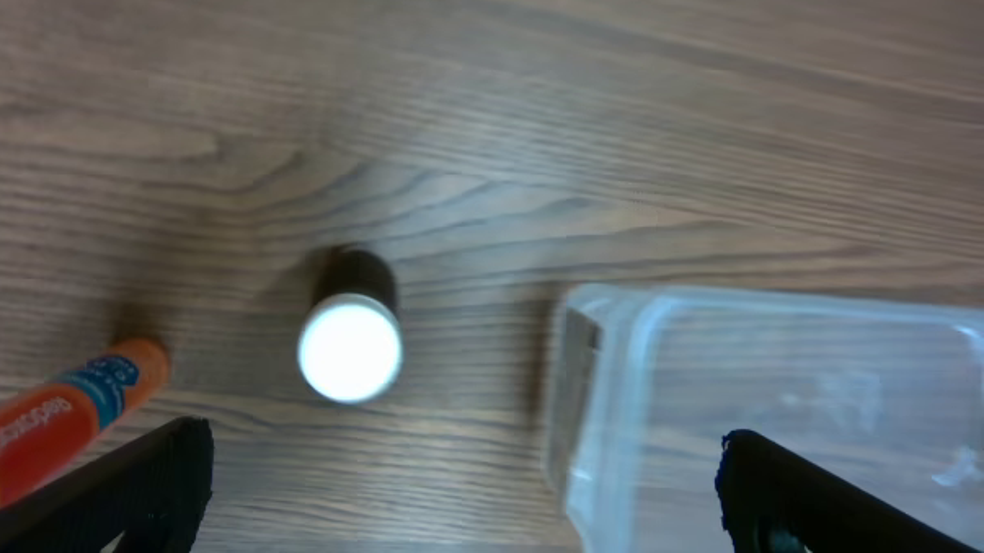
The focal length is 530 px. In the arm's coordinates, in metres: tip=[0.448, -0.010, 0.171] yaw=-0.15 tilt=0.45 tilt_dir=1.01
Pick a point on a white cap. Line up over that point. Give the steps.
White cap: at (351, 346)
Where the gripper would land: (395, 313)
Gap right in the image: about -0.019 m
Gap up in the image: about 0.007 m (measured in the arm's xy plane; from this camera angle, the point appears below the landing spot)
Image right, in the arm's axes = (cos(yaw), sin(yaw)) = (cos(-0.15), sin(-0.15)) = (0.989, -0.149)
Image up, in the arm's axes = (-sin(yaw), cos(yaw)) = (0.149, 0.989)
Move = gap right * image right + gap up * image up = -0.019 * (0.989, -0.149) + 0.007 * (0.149, 0.989) = (-0.018, 0.010) m
Target = tip + move = (0.448, -0.010) + (-0.018, 0.010) = (0.430, 0.000) m
Length of the move = sqrt((-0.018)^2 + 0.010^2) = 0.021 m
Already lined up (within 0.02 m)? 0.021 >= 0.02, so no
